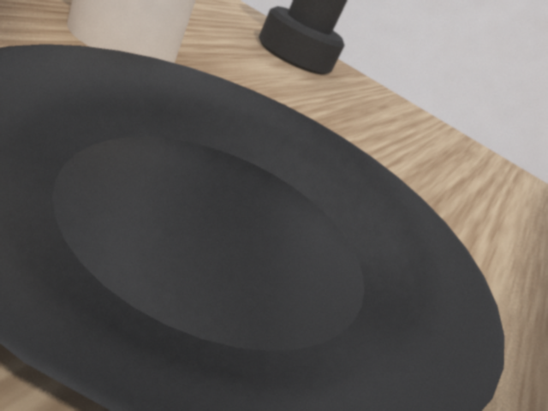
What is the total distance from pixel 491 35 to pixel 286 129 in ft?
7.837

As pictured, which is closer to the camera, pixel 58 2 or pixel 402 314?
pixel 402 314

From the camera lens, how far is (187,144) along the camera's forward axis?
0.838 feet

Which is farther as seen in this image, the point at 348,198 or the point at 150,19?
the point at 150,19

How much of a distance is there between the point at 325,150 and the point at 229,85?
6.5cm

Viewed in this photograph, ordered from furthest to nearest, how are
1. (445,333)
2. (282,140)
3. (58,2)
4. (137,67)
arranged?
(58,2) → (282,140) → (137,67) → (445,333)

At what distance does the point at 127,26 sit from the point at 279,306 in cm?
21.0

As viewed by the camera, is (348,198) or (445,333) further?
(348,198)

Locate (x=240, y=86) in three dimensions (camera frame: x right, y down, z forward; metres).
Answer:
(-0.019, -0.067, 0.294)

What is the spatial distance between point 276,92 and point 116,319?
28.3 cm

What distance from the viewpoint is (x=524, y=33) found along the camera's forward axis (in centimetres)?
232.0

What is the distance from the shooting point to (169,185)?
0.714 feet

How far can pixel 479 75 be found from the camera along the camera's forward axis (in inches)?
95.66

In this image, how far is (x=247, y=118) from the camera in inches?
11.21

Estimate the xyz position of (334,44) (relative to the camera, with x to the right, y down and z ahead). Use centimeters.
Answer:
(5.6, -14.8, 48.0)

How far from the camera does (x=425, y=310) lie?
20.3 centimetres

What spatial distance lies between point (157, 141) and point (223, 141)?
3.8 centimetres

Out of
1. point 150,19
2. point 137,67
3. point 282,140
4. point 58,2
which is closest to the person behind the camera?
point 137,67

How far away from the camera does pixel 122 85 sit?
0.824 ft

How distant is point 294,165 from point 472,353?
134 mm

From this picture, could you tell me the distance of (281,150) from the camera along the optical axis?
0.921ft

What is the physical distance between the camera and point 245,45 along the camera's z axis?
1.548 ft

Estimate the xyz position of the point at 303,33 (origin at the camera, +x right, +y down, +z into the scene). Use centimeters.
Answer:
(2.7, -15.4, 46.6)
